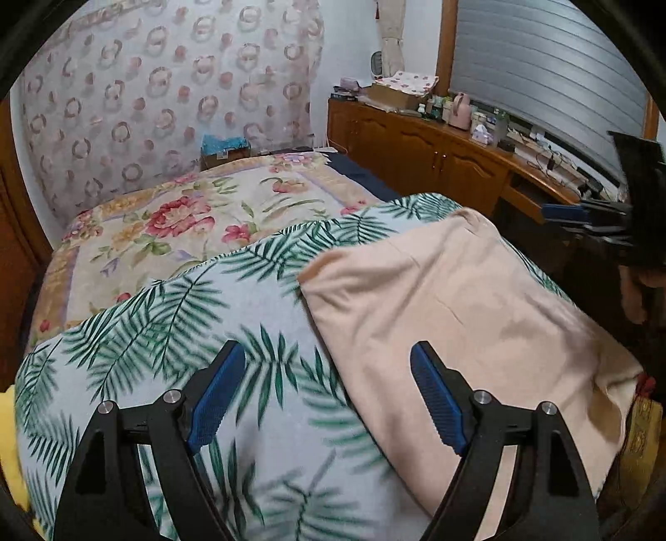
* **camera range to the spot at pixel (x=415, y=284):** 21.2cm
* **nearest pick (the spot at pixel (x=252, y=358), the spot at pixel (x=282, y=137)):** the spot at pixel (x=252, y=358)
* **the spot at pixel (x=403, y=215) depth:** 31.1cm
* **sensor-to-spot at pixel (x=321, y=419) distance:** 14.4cm
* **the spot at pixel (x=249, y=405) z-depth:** 14.6cm
